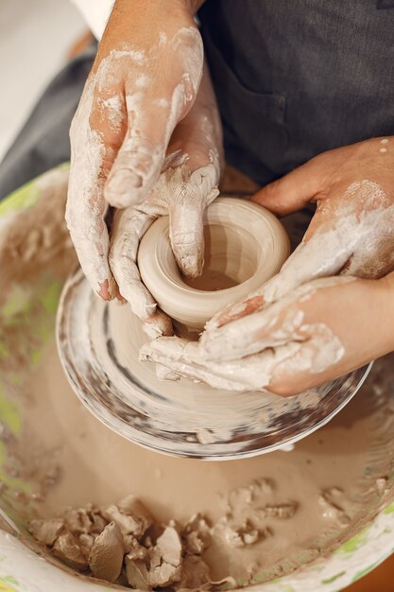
Question: From this vantage point, how far off is the piece of broken clay seen at 108,553?
Answer: Around 0.666 meters.

Question: When you look at this photo, can you tell me which of the two, the surface at 385,226 or the surface at 316,97, is positioned farther away from the camera that took it?
Answer: The surface at 316,97.

Question: Depth reading at the surface at 61,395?
Answer: Around 0.784 meters.

Question: Work out how far the surface at 279,48 is from the camera's viewpoint.
Answer: Around 0.748 meters.

Question: How far do you reckon the surface at 61,395 is from the piece of broken clay seen at 108,553?
Answer: Around 0.167 meters.

